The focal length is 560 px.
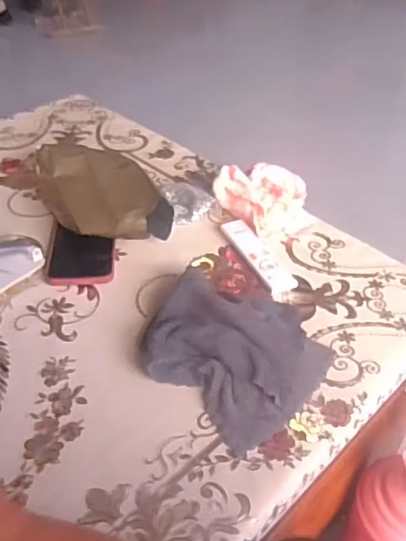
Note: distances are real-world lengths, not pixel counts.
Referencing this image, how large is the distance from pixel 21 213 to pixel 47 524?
0.498m

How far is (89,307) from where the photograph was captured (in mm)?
643

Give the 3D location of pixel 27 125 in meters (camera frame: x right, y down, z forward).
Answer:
(-0.303, -0.251, 0.979)

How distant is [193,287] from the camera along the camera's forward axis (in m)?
0.611

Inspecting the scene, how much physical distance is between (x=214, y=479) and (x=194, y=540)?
0.182ft

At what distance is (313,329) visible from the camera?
0.628 m

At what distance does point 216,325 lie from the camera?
584mm

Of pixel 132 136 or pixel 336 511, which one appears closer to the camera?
pixel 336 511

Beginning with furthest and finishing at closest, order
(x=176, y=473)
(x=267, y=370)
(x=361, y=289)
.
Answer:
1. (x=361, y=289)
2. (x=267, y=370)
3. (x=176, y=473)

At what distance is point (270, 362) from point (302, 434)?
77 millimetres

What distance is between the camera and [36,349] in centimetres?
59.4

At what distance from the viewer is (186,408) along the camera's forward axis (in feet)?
1.779

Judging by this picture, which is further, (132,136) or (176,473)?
(132,136)

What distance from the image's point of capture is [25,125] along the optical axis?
0.976m

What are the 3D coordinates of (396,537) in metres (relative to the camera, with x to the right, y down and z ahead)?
(0.238, 0.329, 0.665)

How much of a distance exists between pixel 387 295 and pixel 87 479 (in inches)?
15.87

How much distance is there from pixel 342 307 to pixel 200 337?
0.612ft

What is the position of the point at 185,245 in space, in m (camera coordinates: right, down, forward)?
(-0.023, -0.032, 0.720)

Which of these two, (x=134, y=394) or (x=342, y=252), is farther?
(x=342, y=252)

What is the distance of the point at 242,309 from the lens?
0.600 m

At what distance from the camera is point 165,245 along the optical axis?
716 mm

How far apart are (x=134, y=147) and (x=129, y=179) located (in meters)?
0.201

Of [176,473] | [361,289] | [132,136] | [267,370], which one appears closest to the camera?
[176,473]
